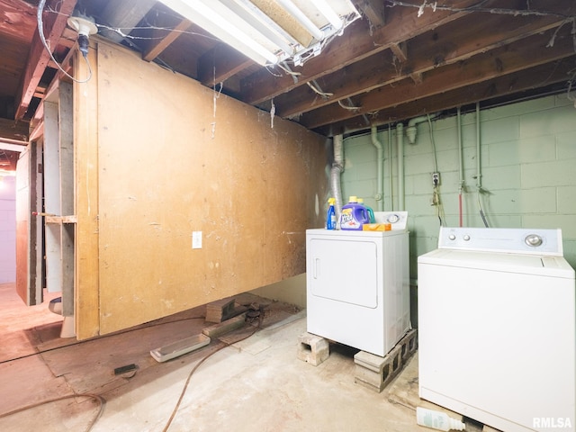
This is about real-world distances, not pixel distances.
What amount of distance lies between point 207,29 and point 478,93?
7.19ft

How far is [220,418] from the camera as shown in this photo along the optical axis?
145 centimetres

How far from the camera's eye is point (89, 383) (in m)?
1.81

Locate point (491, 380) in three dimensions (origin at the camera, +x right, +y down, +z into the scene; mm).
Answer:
(1096, 883, 1347)

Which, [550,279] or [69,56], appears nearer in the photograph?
[550,279]

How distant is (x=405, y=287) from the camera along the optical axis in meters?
2.21

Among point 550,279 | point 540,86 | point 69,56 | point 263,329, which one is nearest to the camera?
point 550,279

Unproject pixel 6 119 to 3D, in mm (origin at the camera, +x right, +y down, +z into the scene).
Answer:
(-2858, -983, 2545)

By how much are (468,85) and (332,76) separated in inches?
45.9

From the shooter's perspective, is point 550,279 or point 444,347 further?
point 444,347

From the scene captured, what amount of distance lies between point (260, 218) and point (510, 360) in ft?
6.21

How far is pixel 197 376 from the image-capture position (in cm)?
187

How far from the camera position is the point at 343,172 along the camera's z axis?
10.1 ft

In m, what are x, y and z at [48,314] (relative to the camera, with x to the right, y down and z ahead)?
(-3.05, 1.25, 3.18)

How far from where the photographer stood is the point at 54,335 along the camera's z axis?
2.60m

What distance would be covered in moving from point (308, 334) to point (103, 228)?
1739 mm

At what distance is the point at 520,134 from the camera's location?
6.87 ft

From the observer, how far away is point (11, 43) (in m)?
1.71

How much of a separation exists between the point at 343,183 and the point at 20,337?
3804 millimetres

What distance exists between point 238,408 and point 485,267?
5.44 feet

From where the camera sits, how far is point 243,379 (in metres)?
1.82

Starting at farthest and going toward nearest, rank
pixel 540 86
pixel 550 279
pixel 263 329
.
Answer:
pixel 263 329 > pixel 540 86 > pixel 550 279
